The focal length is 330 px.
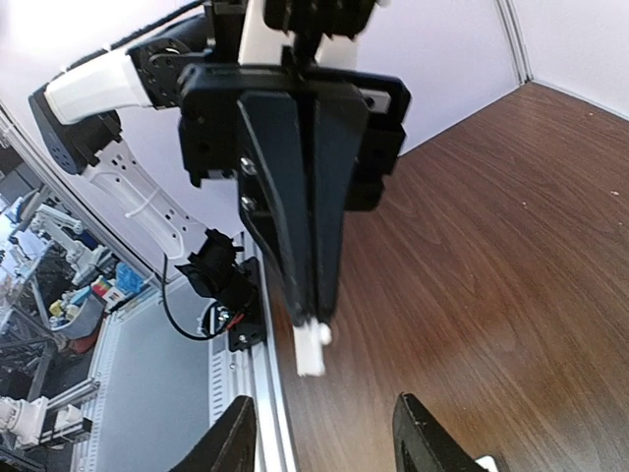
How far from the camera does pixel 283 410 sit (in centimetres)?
38.2

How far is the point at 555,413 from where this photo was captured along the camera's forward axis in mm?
226

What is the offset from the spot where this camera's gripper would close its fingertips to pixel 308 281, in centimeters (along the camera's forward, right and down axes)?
(0.2, -0.5, -4.1)

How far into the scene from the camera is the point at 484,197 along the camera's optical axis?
0.458m

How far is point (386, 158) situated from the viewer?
6.24 inches

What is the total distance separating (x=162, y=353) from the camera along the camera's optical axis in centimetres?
58.1

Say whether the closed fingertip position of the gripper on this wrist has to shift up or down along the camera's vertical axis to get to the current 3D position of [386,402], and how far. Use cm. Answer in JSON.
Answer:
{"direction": "down", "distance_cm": 13.0}

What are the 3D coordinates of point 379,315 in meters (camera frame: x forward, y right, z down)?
(0.417, 0.078, 0.104)

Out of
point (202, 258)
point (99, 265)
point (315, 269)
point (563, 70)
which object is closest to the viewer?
point (315, 269)

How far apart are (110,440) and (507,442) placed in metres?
0.663

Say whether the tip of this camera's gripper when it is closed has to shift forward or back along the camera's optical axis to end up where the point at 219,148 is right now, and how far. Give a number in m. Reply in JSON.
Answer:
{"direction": "forward", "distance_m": 0.045}

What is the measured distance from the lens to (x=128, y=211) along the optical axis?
399 millimetres

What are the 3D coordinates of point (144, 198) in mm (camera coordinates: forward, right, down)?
(396, -229, -47)

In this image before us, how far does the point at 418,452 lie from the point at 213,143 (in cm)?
13.3

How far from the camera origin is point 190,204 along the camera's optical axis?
662mm

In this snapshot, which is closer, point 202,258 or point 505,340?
point 505,340

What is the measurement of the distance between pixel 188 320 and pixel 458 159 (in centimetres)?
59.2

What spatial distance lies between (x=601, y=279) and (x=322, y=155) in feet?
1.209

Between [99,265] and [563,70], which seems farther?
[99,265]

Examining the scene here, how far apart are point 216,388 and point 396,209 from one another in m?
0.404

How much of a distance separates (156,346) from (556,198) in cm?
75.7

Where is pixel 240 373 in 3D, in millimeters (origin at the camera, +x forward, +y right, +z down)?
(455, -117, 206)

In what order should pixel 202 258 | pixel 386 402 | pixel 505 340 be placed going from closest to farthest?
1. pixel 505 340
2. pixel 386 402
3. pixel 202 258

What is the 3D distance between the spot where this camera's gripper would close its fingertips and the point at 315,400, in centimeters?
31.6

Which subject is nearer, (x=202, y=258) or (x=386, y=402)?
(x=386, y=402)

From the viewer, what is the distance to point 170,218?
1.391 feet

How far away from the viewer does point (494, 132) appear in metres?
0.543
